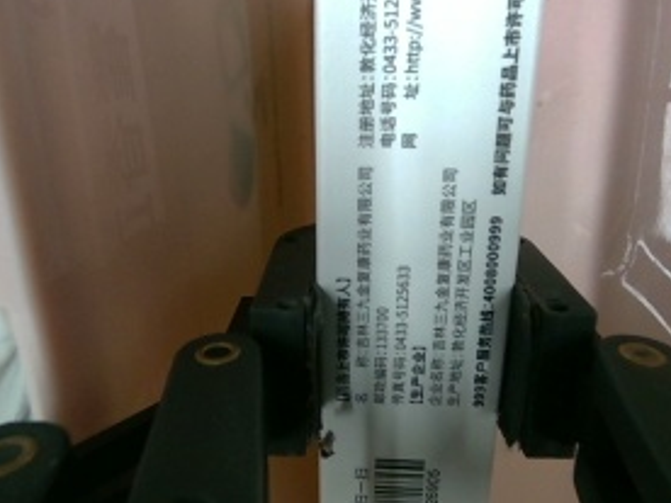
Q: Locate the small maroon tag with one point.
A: small maroon tag not visible
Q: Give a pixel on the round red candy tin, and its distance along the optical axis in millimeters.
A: round red candy tin not visible
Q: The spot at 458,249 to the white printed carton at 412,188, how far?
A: 10 mm
